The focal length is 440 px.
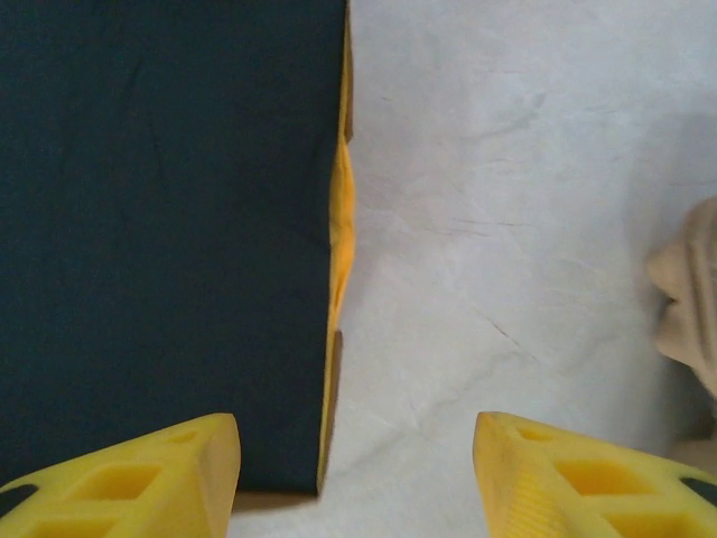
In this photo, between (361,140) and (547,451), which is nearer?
(547,451)

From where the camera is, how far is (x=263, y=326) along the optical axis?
0.175m

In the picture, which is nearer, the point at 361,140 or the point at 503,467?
the point at 503,467

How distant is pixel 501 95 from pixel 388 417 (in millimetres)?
189

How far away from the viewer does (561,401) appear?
237 millimetres

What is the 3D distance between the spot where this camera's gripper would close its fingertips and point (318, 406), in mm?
79

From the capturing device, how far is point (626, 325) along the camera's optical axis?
249mm

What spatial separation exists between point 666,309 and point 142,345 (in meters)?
0.276

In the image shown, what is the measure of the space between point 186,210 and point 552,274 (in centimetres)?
19.3

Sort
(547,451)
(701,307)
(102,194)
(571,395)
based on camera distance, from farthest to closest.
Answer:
(571,395), (701,307), (102,194), (547,451)

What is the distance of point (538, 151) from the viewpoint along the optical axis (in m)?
0.252

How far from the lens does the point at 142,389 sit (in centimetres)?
16.2

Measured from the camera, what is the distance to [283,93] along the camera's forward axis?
18.1 centimetres

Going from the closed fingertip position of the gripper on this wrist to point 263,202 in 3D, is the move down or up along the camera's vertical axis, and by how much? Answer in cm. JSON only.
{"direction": "up", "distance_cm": 6.3}

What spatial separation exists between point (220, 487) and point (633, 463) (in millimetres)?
70

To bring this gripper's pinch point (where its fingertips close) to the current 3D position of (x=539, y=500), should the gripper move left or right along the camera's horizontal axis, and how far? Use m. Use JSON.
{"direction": "right", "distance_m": 0.026}

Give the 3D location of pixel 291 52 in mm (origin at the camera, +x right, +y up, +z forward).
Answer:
(-25, 90, 180)

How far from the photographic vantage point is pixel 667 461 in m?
0.069

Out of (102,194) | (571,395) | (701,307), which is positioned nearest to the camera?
(102,194)

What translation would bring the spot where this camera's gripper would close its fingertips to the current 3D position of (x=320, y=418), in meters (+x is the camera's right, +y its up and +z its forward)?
(-0.013, -0.021, 0.075)

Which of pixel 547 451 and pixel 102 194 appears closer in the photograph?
pixel 547 451

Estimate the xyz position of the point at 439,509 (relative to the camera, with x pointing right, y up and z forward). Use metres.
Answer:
(0.044, -0.120, 0.219)

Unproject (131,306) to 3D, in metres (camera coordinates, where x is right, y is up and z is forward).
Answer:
(-0.084, -0.014, 0.167)

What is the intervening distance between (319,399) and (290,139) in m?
0.106

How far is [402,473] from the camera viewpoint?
0.715ft

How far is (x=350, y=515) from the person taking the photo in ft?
0.693

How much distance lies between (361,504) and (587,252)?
0.603 ft
